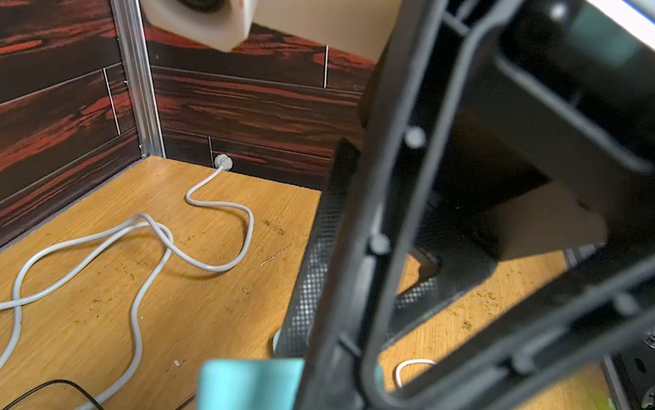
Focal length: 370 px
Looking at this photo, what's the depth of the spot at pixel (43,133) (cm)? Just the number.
48.8
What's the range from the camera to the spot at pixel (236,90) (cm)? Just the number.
62.1
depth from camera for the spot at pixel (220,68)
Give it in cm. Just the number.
61.0
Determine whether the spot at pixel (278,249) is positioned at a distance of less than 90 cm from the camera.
Yes
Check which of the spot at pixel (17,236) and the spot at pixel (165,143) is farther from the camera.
spot at pixel (165,143)
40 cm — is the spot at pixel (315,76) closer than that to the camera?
No
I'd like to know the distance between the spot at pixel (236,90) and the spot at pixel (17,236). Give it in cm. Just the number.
38.8
